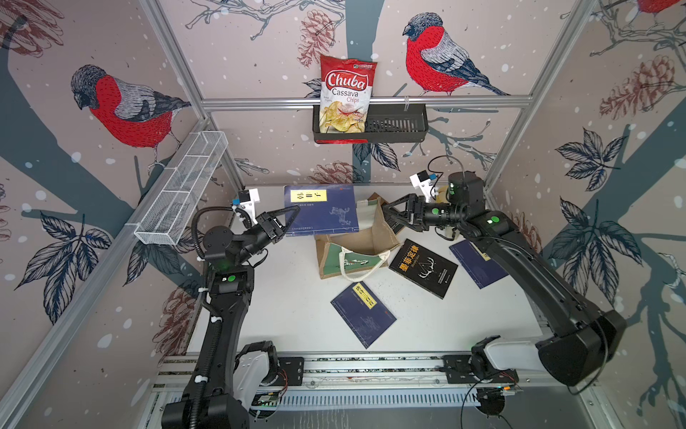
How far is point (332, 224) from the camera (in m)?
0.672
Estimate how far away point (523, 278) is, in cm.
46.9
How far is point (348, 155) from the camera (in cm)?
115.9
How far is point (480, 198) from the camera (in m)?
0.553
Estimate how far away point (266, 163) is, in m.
1.195
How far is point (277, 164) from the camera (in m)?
1.194
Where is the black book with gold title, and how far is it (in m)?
(431, 271), 0.935 m
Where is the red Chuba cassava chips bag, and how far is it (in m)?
(344, 101), 0.863 m
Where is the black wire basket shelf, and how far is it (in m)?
(386, 123), 1.087 m
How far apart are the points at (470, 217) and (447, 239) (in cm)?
9.0
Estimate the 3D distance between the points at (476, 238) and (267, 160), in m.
0.960
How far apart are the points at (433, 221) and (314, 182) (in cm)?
76.9
